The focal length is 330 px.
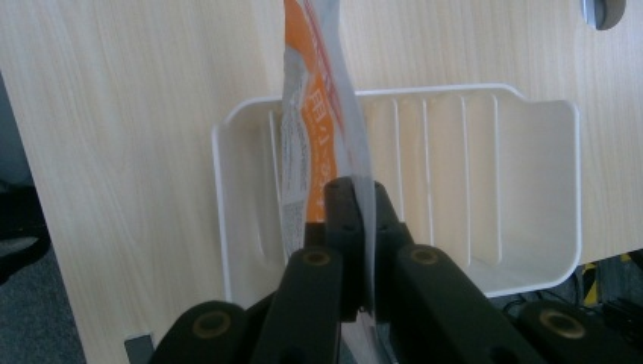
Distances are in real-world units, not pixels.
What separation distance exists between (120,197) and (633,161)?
0.483 metres

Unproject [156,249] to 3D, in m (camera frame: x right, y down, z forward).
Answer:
(-0.134, 0.055, 0.268)

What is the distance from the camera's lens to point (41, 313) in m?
0.863

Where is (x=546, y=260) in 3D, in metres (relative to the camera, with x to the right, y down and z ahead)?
(0.162, 0.056, 0.234)

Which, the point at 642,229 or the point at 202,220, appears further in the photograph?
the point at 642,229

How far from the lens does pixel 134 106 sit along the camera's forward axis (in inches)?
10.11

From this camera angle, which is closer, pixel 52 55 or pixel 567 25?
pixel 52 55

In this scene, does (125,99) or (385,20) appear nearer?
(125,99)

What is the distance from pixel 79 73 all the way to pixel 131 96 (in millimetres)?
40

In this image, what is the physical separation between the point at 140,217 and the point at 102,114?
8.5 centimetres

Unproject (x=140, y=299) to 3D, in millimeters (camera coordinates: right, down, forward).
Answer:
(-149, 97, 269)

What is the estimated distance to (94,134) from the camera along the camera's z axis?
25.4 centimetres

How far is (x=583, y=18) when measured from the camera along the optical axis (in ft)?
1.012

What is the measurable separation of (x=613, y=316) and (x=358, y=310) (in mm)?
1259

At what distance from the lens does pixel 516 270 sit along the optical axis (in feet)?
0.793

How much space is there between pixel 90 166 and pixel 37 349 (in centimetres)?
95.0

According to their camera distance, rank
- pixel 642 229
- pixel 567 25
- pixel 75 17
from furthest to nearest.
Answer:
pixel 642 229 → pixel 567 25 → pixel 75 17

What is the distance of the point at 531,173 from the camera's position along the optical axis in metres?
0.242

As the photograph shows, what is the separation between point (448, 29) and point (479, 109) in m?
0.079

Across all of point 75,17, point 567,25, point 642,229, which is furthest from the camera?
point 642,229

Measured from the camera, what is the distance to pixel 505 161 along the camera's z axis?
10.33 inches

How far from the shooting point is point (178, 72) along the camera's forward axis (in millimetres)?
259

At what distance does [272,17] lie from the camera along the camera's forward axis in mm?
267
